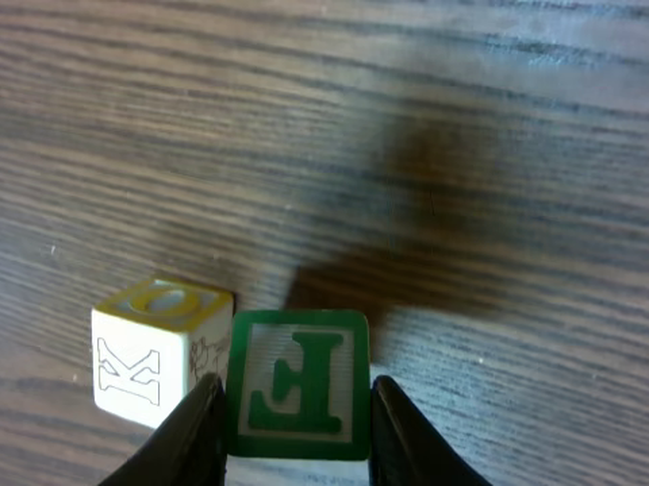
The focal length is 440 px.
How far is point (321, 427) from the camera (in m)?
0.085
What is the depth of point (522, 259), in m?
0.107
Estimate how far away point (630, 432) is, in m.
0.108
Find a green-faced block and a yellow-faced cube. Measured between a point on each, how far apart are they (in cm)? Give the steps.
Green-faced block: at (298, 362), depth ≈ 9.1 cm
Yellow-faced cube: at (162, 323), depth ≈ 11.3 cm
Gap across the image ≈ 3.5 cm
Depth gap = 11.3 - 9.1 = 2.2 cm
Total distance = √(gap across the image² + depth gap²) = √(3.5² + 2.2²) = 4.1 cm
